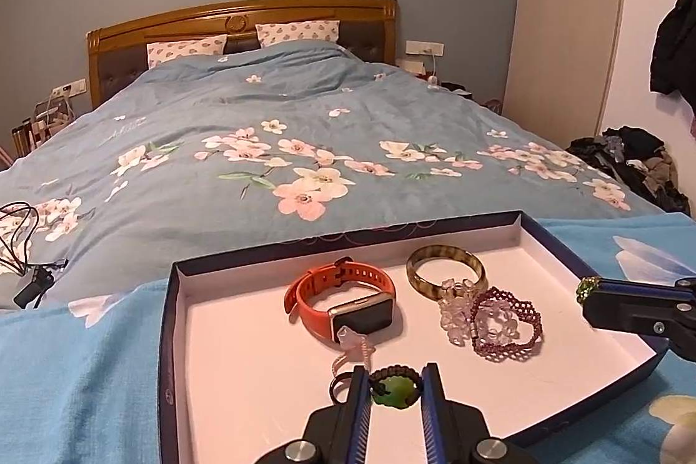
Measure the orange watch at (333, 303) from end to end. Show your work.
Physical span ≈ 6.8 cm
Edge pixels: (299, 316), (393, 282)
Span in pixels = sqrt((393 - 299)^2 + (316 - 282)^2) = 100 px
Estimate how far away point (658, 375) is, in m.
0.227
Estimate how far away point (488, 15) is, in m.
2.066
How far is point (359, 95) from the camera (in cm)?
121.0
